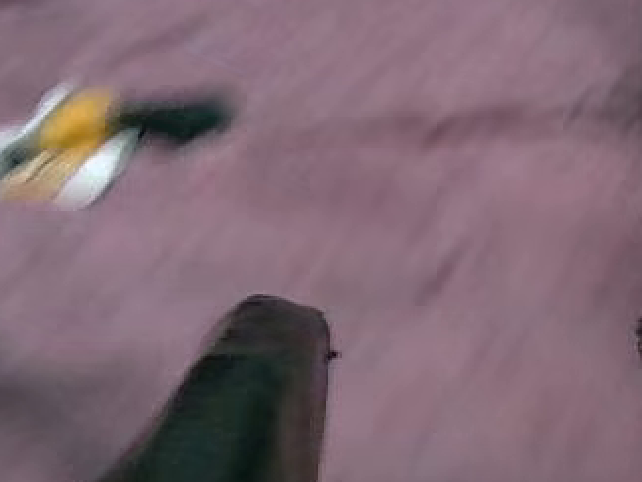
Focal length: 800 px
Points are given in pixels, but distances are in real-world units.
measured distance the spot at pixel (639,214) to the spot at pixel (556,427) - 9.9 cm
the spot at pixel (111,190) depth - 31.5 cm
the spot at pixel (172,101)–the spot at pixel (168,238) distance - 10.5 cm
